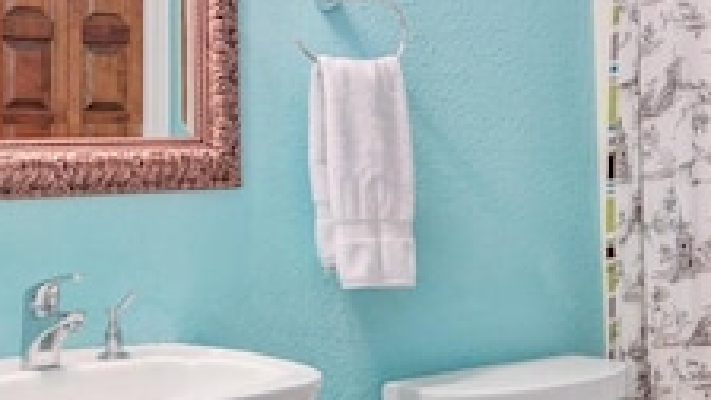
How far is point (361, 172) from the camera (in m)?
1.793
